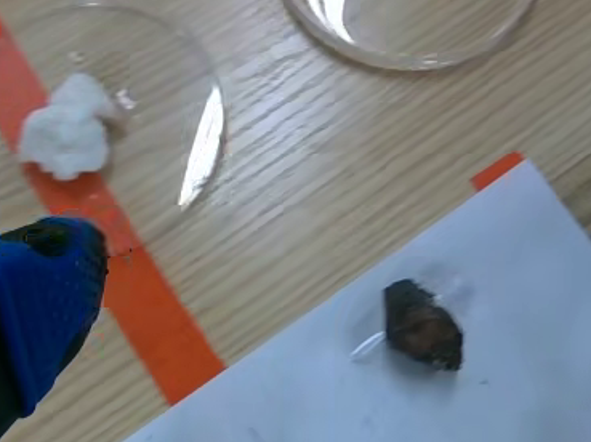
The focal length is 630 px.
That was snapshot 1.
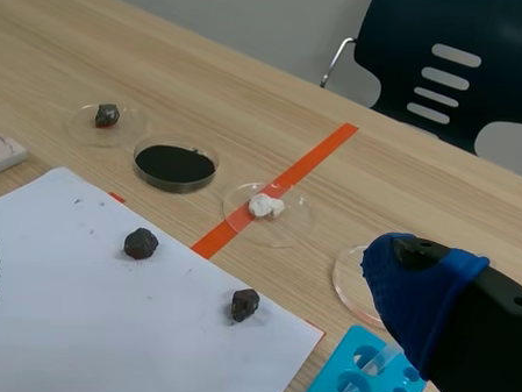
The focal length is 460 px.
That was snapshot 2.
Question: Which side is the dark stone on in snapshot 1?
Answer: Right

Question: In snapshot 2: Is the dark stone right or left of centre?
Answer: Left

